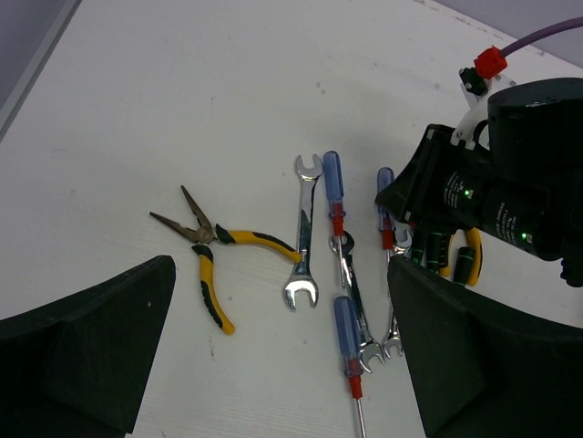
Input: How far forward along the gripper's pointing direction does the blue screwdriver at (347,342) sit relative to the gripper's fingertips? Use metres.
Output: The forward offset of the blue screwdriver at (347,342) from the gripper's fingertips along the gripper's axis is 0.057 metres.
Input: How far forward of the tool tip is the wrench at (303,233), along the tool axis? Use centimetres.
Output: The approach depth from the fingertips to the wrench at (303,233) is about 16.3 centimetres.
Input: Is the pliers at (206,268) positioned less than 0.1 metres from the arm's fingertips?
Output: No.
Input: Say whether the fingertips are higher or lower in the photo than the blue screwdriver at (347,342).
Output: The fingertips are higher in the photo.
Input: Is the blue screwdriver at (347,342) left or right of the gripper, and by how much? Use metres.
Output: The left/right displacement of the blue screwdriver at (347,342) relative to the tool tip is 0.062 metres to the right.
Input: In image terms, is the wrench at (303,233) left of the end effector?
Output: No.
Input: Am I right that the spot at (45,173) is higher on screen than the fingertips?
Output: Yes.
